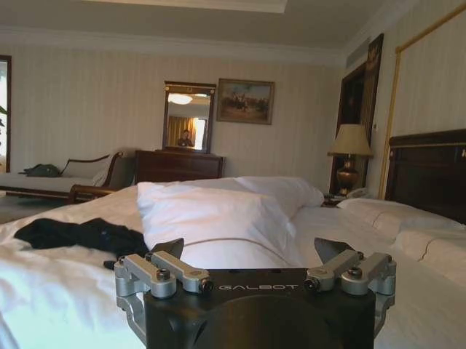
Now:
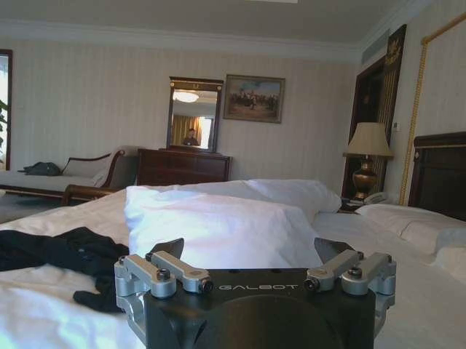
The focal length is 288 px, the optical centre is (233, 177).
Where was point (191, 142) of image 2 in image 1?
[186, 143]
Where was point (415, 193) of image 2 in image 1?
[390, 188]
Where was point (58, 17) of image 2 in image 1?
[56, 24]
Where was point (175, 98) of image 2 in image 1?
[169, 100]
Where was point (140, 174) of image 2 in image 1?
[138, 175]
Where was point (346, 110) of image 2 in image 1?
[332, 112]
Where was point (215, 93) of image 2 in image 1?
[209, 96]
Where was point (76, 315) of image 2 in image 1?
[108, 276]
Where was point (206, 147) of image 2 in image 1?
[200, 148]
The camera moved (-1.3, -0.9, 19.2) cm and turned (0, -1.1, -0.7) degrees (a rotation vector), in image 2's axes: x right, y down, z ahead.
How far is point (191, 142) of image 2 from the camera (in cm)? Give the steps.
Match in image 1: (186, 143)
Lens distortion: small
Without the rotation = (186, 143) rotated by (0, 1.1, 0.7) degrees = (192, 143)
Shift in x = 192 - 191 = 1 px, too small to triangulate
Depth by eye: about 386.0 cm
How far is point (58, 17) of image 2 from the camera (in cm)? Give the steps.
Match in image 1: (56, 24)
Lens distortion: small
Without the rotation = (56, 24) rotated by (0, 1.1, 0.7) degrees = (65, 24)
Shift in x = 65 - 58 = 7 px, too small to triangulate
Depth by eye: about 358.4 cm
